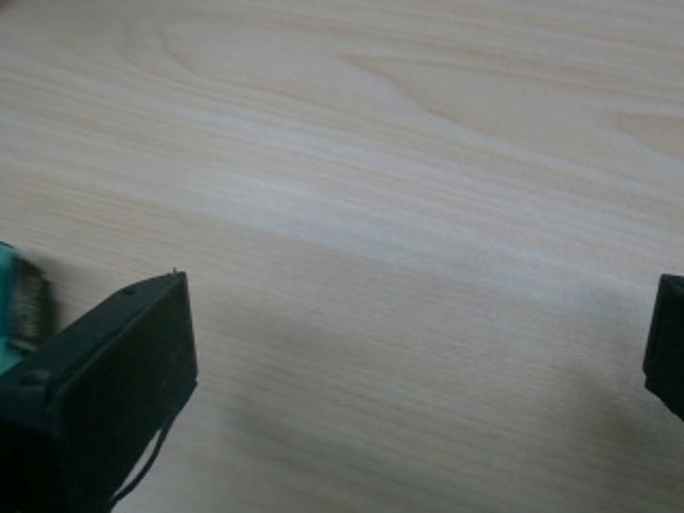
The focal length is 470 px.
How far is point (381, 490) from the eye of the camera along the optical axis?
0.10 meters

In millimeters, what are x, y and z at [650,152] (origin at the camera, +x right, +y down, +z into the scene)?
(90, -30, 129)

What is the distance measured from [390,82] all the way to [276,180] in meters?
0.05

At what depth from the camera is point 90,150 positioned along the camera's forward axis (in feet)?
0.49

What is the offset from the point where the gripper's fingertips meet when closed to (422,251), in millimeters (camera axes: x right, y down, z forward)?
(4, -8, 10)

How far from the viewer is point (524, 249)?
11.9cm

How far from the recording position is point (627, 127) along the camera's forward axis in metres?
0.13

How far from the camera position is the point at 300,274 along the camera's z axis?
0.401 feet

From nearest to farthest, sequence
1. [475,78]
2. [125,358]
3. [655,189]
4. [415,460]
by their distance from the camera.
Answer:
[125,358] < [415,460] < [655,189] < [475,78]

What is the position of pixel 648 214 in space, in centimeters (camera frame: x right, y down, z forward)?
(8.3, -1.1, 12.0)

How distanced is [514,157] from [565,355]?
59 millimetres

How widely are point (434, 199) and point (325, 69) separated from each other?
62mm

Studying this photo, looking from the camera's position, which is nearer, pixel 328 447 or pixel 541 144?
pixel 328 447

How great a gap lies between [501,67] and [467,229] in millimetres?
64

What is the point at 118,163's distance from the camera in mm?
145

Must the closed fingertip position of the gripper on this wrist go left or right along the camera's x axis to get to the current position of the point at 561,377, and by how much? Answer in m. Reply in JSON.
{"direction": "right", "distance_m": 0.034}

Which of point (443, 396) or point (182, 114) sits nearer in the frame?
point (443, 396)

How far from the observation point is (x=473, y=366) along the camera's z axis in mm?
107

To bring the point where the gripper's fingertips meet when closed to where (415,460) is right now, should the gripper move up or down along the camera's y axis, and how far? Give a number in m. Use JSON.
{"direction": "down", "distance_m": 0.038}

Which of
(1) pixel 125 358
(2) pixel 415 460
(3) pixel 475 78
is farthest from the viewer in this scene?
(3) pixel 475 78

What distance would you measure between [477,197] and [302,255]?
0.05m

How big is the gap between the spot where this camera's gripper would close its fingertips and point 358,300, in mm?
15

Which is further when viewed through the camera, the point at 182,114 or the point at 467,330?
the point at 182,114

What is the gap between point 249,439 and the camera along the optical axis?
0.344 feet

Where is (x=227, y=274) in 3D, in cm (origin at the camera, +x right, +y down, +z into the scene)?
(-3.0, 0.5, 12.4)

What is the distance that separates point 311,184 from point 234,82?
51mm

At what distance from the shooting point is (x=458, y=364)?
0.11 m
